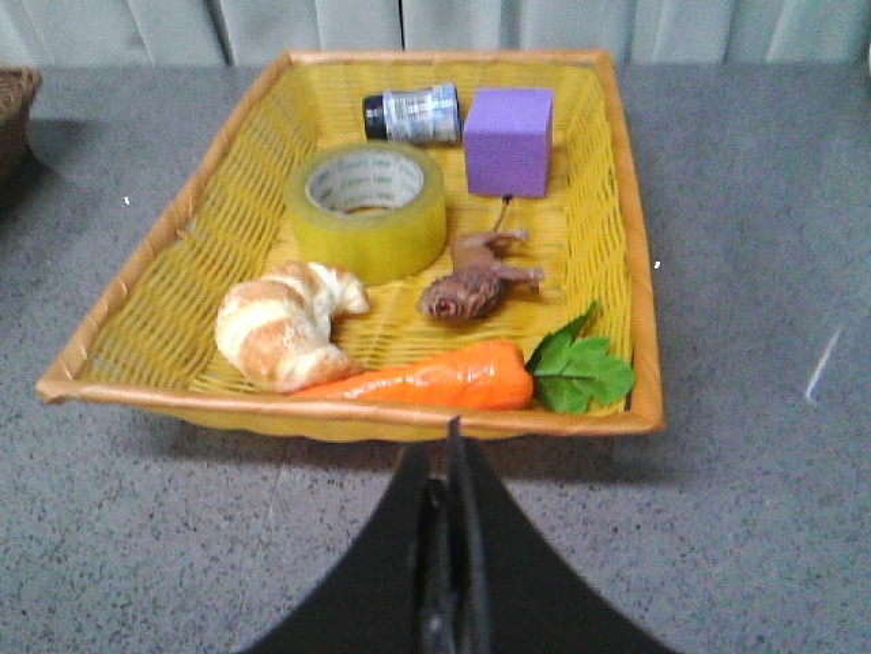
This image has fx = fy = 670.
Sweeping your gaze up the frame from its lower edge, which would you notice first, the tape or the shell-like bun?
=> the shell-like bun
Judging by the camera image, is 'the gripper is not to the left of the shell-like bun' false or true?
=> true
